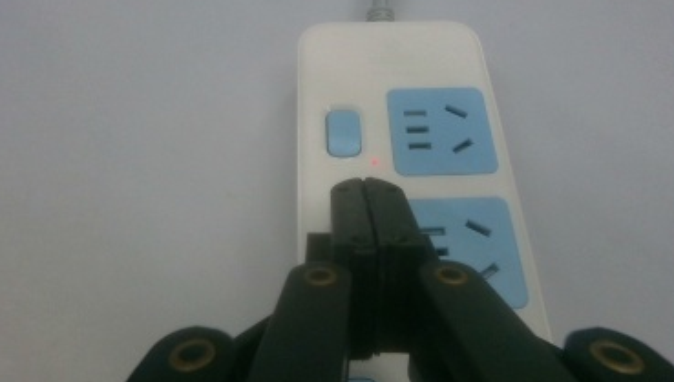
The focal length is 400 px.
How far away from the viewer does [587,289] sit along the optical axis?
0.147 meters

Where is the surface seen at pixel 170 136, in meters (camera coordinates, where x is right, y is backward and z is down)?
(-0.071, -0.166, -0.023)

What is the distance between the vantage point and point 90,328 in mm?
136

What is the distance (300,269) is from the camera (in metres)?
0.073

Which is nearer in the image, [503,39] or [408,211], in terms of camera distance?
[408,211]

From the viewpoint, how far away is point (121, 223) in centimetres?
15.1

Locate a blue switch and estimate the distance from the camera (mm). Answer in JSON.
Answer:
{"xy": [346, 134], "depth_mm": 135}

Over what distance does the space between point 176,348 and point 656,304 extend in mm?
165

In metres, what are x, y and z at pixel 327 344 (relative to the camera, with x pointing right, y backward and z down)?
(-0.001, -0.056, 0.021)

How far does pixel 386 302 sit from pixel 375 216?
1.8 centimetres

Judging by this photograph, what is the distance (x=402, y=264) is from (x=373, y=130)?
0.224 feet

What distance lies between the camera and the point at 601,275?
0.149 m

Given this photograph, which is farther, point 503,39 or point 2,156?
point 503,39

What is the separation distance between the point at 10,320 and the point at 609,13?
29.1 centimetres

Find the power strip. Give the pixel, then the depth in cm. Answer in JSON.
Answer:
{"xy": [399, 55], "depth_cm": 14.9}

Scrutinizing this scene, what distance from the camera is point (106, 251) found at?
14.7 cm

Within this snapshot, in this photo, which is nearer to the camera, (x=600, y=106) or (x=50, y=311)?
(x=50, y=311)

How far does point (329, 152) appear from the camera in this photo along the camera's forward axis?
133mm

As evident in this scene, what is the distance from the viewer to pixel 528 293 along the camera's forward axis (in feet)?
0.380

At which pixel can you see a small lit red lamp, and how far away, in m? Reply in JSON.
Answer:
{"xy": [375, 159], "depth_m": 0.132}
